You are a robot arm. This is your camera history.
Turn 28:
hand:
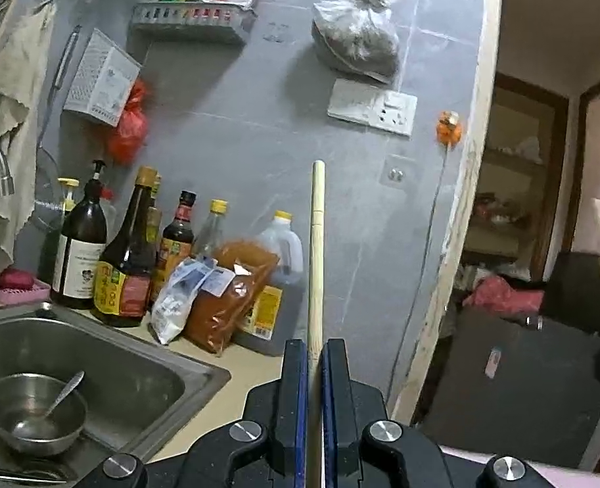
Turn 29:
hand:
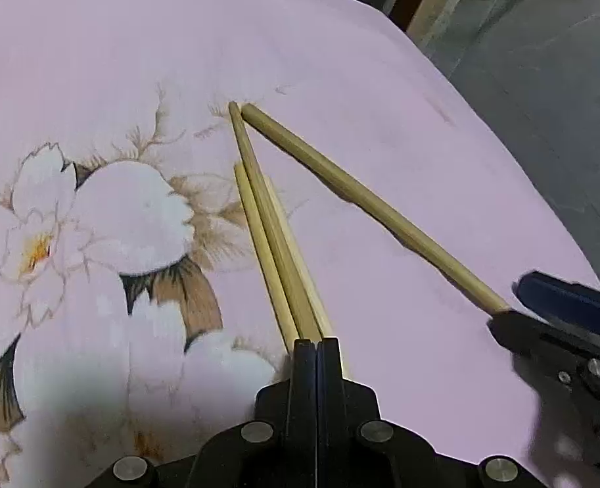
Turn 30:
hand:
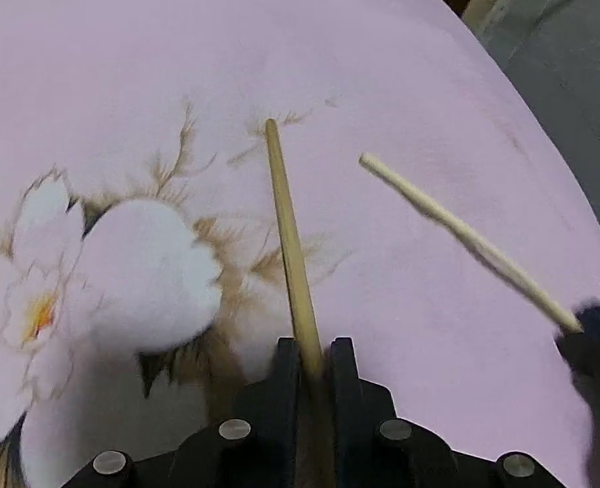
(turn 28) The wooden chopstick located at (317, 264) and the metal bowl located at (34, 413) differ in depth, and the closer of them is the wooden chopstick.
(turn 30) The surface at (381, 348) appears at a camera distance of 130 mm.
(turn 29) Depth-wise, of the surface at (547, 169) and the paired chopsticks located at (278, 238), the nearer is the paired chopsticks located at (278, 238).
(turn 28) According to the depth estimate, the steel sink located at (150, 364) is 541 mm from the camera.
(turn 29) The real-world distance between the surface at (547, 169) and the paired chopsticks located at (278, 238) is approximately 777 mm.
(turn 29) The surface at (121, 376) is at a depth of 107 mm.
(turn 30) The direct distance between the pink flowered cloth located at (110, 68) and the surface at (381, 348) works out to 163 mm.
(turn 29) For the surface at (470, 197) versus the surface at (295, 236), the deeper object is the surface at (470, 197).
